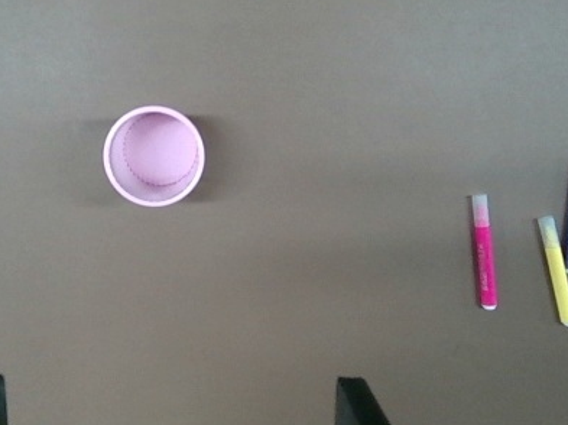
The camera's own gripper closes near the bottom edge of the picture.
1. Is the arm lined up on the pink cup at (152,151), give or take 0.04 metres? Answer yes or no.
No.
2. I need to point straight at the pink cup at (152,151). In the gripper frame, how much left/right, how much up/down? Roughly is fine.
5 centimetres to the left, 8 centimetres up.
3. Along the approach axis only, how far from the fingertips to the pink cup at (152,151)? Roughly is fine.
44 centimetres.
